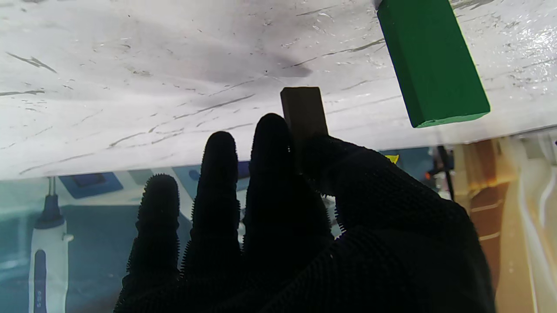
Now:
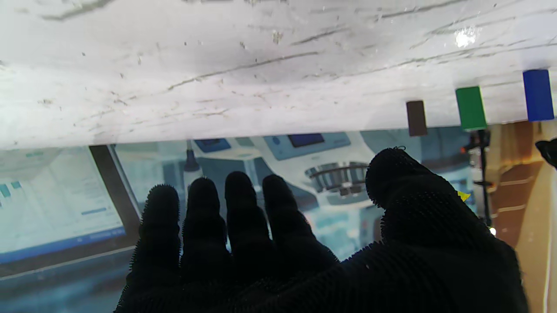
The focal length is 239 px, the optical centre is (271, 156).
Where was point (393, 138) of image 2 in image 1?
hidden
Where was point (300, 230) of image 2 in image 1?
on the gripper
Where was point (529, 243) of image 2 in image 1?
[510, 274]
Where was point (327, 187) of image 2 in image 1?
hidden
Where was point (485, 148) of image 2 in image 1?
[450, 172]
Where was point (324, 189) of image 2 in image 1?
hidden
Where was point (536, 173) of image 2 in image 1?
[503, 195]
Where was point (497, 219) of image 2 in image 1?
hidden
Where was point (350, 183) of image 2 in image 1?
hidden
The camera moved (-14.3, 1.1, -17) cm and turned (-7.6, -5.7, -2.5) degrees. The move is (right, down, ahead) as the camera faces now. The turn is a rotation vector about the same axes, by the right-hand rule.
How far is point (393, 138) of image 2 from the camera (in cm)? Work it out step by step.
Same point in image 1: hidden, so can't triangulate
Depth: about 93.6 cm
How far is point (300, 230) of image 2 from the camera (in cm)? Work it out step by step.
Same point in image 1: it moves with the camera, so can't triangulate
Depth: about 10.9 cm
